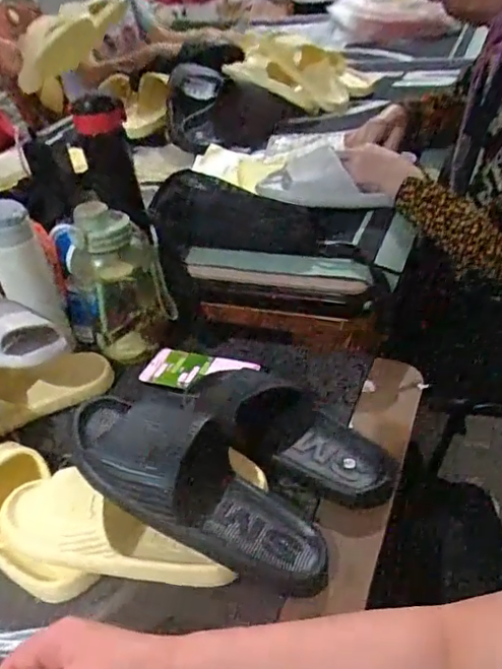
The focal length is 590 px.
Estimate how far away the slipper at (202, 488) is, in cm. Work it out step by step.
Edges: (78, 410), (327, 575)
Actual size across the line of sight ≈ 28.7 cm
Size in the image = √((327 - 78)² + (575 - 410)²) = 299 px
Depth = focal length × actual size / size in the image = 590 × 28.7 / 299 = 56.6 cm
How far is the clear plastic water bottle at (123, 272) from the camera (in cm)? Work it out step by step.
Edges: (90, 201), (145, 362)
Actual size across the line of sight ≈ 23.7 cm
Size in the image = √((145 - 90)² + (362 - 201)²) = 170 px
Depth = focal length × actual size / size in the image = 590 × 23.7 / 170 = 82.3 cm
